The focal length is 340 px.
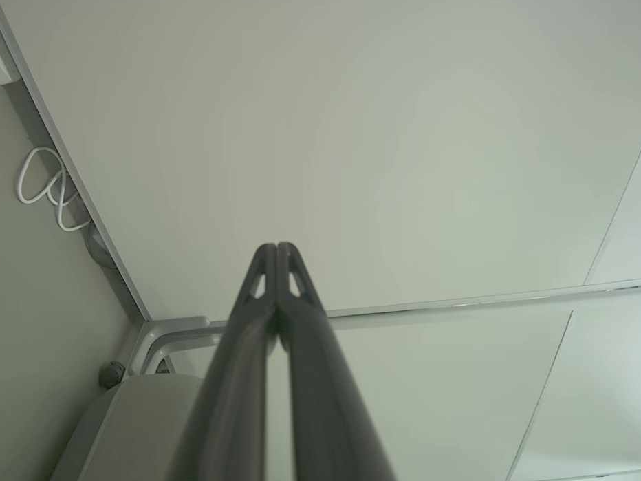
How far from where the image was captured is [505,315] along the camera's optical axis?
37.39 inches

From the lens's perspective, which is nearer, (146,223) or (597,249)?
(146,223)

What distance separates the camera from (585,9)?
57.4 cm

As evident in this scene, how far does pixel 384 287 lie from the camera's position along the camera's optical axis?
901mm

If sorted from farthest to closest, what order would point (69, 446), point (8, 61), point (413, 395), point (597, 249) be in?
point (413, 395), point (597, 249), point (69, 446), point (8, 61)

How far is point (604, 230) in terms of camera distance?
0.836 m

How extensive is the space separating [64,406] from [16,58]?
69.3 cm

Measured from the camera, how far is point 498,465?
54.93 inches

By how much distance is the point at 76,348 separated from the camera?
0.711 meters

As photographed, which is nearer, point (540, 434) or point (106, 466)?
point (106, 466)

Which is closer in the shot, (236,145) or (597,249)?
(236,145)

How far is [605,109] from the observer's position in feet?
2.208

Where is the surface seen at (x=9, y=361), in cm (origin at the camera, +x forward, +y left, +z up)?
(53.8, 55.2, -21.8)

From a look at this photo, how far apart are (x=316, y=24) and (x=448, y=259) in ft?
1.978

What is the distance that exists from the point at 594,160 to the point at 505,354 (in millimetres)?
581

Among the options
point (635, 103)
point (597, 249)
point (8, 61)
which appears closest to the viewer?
point (8, 61)

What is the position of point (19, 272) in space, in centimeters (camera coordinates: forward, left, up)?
(57.7, 57.1, -6.2)

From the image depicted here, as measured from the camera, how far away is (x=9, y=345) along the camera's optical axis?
1.771ft

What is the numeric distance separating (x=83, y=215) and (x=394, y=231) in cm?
75.8

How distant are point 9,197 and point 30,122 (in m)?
0.181

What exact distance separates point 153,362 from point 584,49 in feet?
3.990

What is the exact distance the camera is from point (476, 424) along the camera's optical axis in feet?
4.035

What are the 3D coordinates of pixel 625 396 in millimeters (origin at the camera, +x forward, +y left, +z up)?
(1156, -988, -505)
